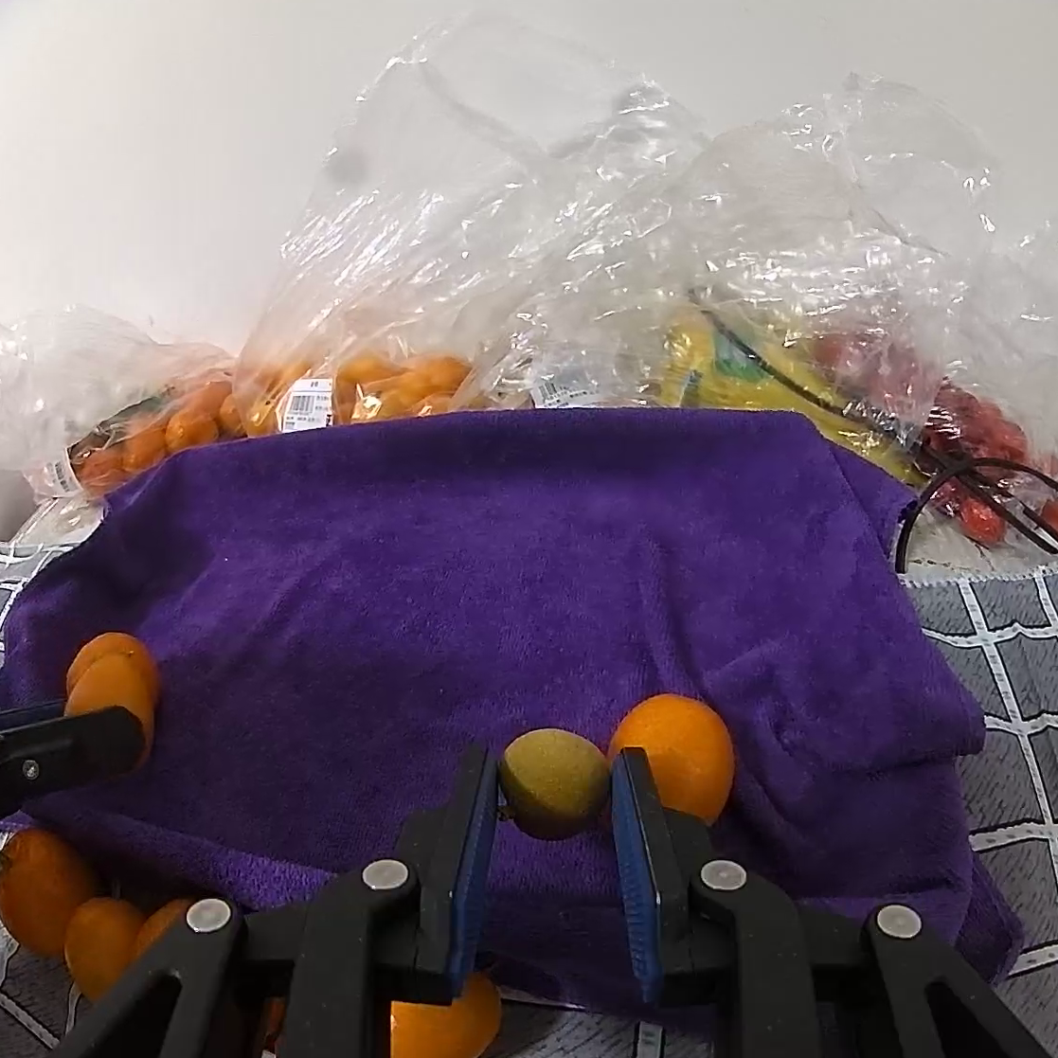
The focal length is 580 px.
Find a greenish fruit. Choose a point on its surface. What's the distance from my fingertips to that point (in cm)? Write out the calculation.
Where the fingertips would meet: at (558, 777), depth ≈ 12.9 cm
Greenish fruit: at (552, 783), depth ≈ 11.4 cm
Forward = object depth - fingertip depth = 11.4 - 12.9 = -1.5 cm
Right of the fingertips ≈ -0.1 cm
Down from the fingertips ≈ -0.3 cm
Straight-line distance = sqrt(forward^2 + right^2 + down^2) = sqrt((-1.5)^2 + (-0.1)^2 + (-0.3)^2) = 1.5 cm
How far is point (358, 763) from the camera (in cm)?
16.6
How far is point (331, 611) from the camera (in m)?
0.215
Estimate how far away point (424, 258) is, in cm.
28.3
